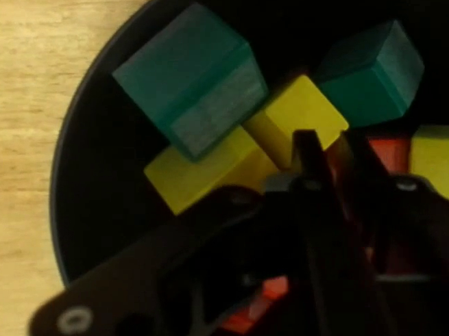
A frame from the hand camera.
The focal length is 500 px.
A crop window is centered on the yellow-green block at 437,142. To re-center it on the bright yellow block at 297,109, which way should it slide, left or right?
Left
Suppose the green block at 190,79 leans over sideways onto the bright yellow block at 297,109. Which side of the green block at 190,79 should be propped, right or left, camera's view?
Right
If the image were wrongly displayed as its mirror image, which way would one look from the yellow-green block at 437,142 to find the green block at 190,79, right or left?
Right
Which is safer from a crop that removes the bottom part of the photo, the green block at 190,79 or the yellow-green block at 437,142?
The green block
